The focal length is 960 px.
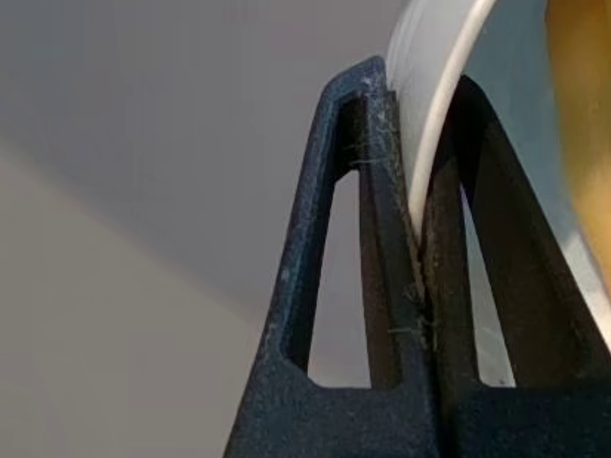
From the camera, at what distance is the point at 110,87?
240 mm

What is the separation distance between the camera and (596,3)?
13.8cm

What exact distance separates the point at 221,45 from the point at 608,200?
15.9 cm

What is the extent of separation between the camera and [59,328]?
0.758 feet

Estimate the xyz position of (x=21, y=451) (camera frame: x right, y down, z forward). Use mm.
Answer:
(-64, 50, 224)

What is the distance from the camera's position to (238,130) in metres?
0.30

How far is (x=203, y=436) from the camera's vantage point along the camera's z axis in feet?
0.96

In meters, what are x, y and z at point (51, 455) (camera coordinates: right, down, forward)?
(-0.060, 0.053, 0.233)

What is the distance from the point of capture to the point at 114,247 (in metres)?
0.25

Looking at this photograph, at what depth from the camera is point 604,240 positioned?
15.9cm

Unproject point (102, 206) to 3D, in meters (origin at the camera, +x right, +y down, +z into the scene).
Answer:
(-0.050, -0.006, 0.242)

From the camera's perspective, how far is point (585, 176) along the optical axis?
15.3cm

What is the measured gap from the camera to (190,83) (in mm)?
272

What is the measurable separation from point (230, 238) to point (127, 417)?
6.5cm
